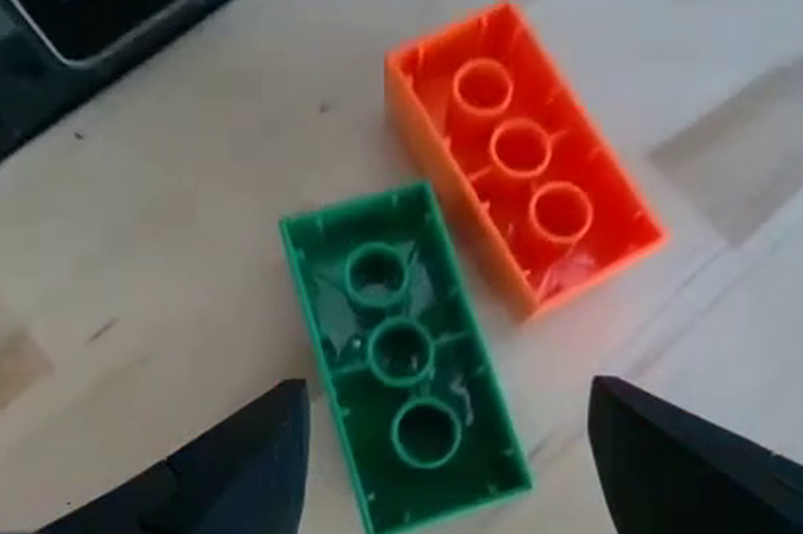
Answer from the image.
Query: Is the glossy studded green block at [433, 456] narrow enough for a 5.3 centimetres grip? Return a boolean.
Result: True
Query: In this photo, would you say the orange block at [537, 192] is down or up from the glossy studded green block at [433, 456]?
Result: up
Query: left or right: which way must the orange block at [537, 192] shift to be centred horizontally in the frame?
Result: left
